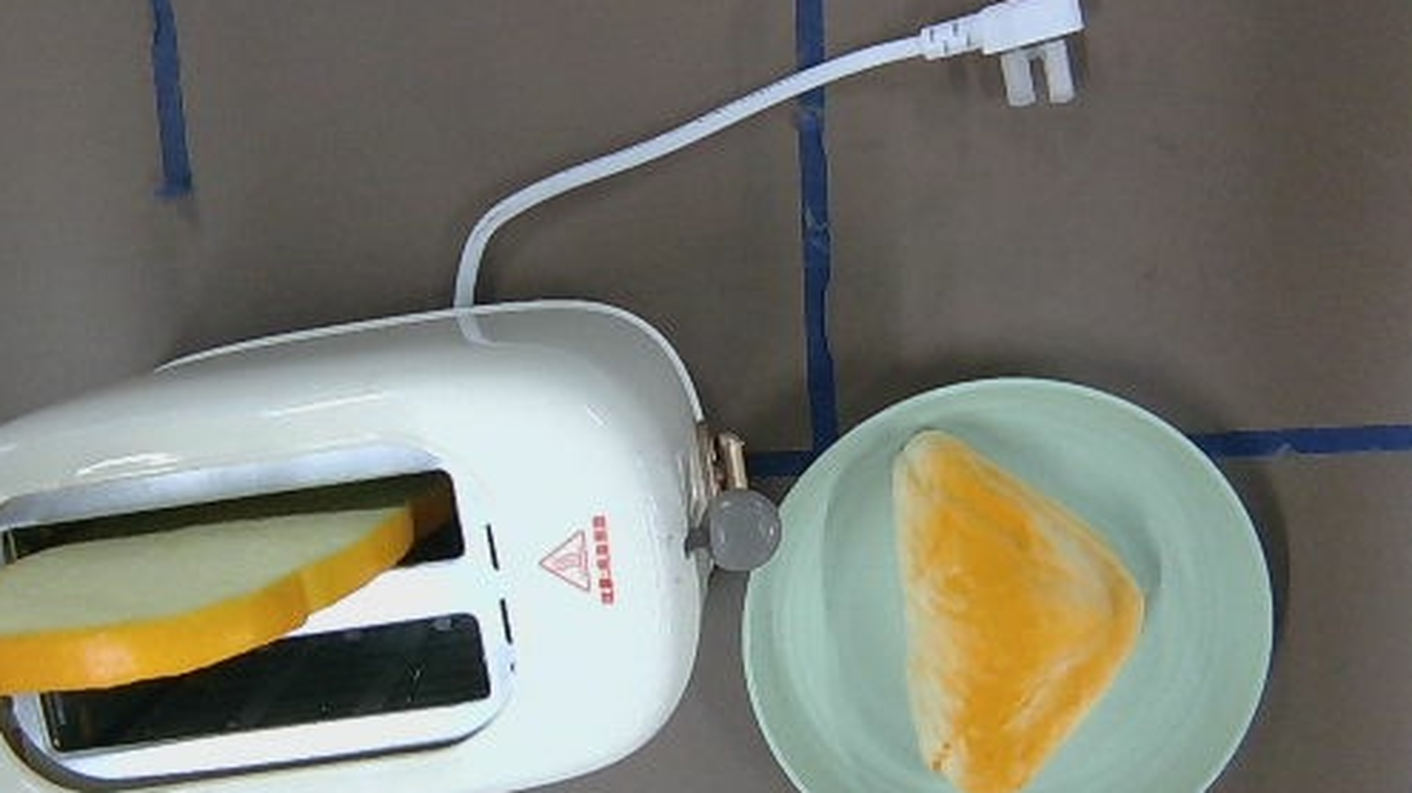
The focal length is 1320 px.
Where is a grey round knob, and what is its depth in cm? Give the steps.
Position in the image: (740, 520)
Opposite edges: (741, 489), (741, 569)
Apparent size = 569 − 489 = 80 px
Physical size ≈ 2.4 cm
Distance = focal length × physical size ÷ apparent size = 1320 × 2.4 ÷ 80 = 39.6 cm
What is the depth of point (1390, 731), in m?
0.524
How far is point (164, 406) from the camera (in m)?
0.357
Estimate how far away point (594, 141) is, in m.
0.494
